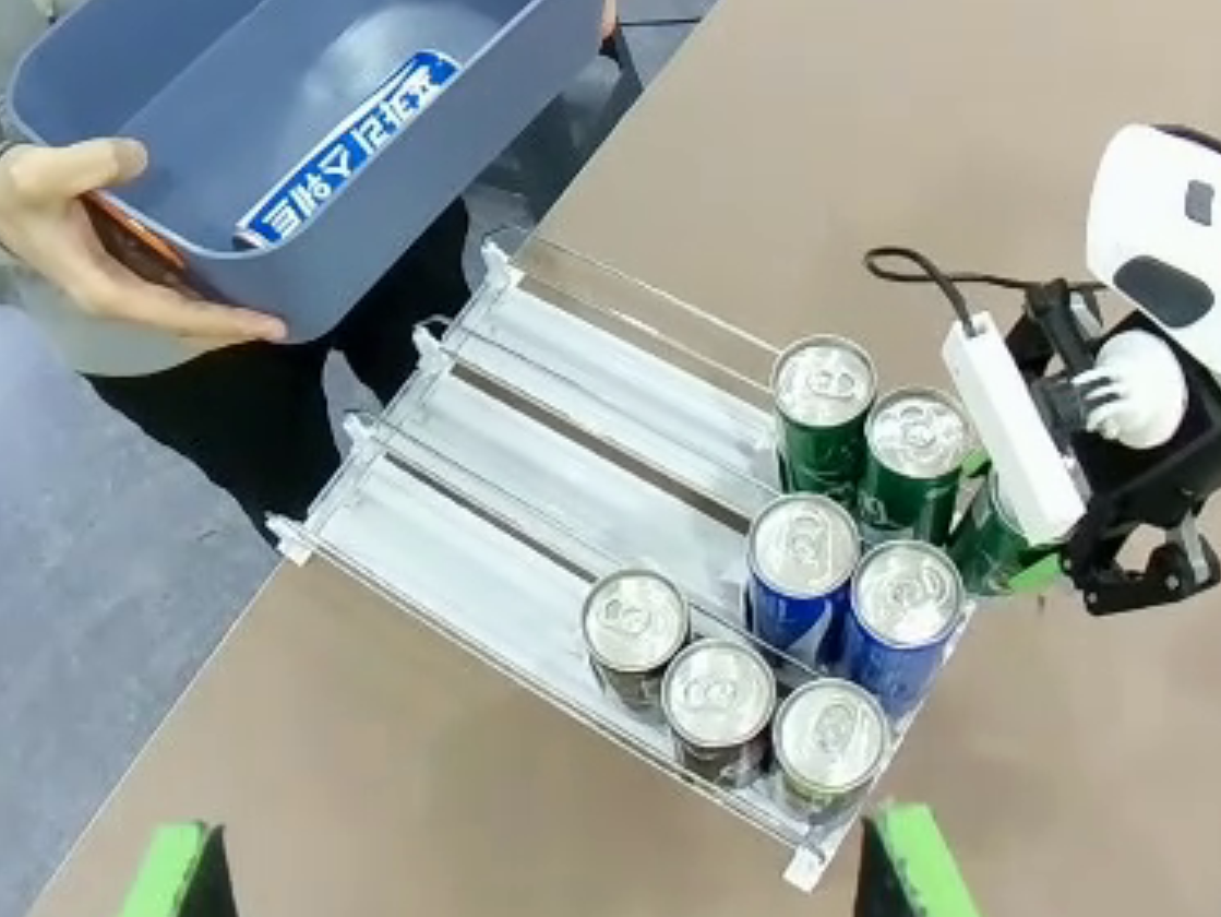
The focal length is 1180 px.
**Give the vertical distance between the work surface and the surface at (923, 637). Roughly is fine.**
Its height is 0.14 metres.

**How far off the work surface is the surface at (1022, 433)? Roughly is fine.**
Its height is 0.31 metres.

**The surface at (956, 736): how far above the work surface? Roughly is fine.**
Its height is 0.00 metres.

